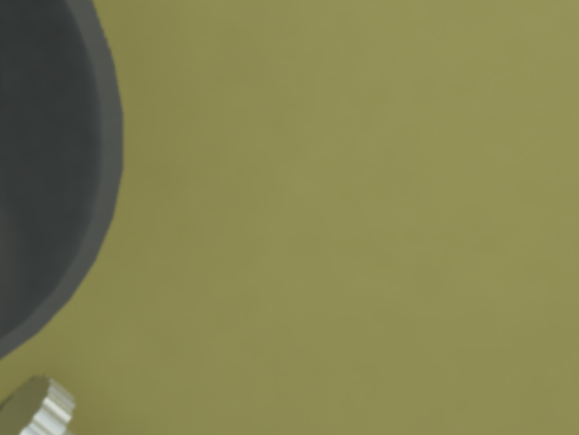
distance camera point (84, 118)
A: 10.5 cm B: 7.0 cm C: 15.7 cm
C
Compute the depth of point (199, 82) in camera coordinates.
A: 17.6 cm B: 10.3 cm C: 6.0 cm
A
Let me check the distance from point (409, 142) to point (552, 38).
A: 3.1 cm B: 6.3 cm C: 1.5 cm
A
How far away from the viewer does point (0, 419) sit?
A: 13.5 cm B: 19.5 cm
B
